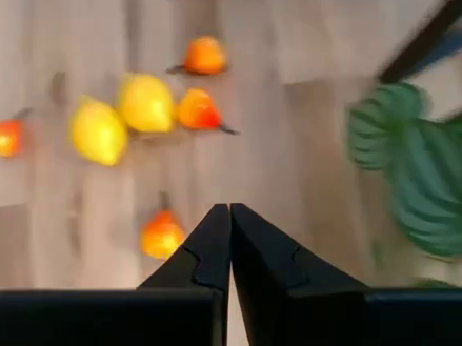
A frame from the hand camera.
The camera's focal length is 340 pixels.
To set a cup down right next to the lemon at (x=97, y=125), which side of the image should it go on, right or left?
left
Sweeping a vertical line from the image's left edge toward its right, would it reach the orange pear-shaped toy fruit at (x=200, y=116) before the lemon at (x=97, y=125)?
no
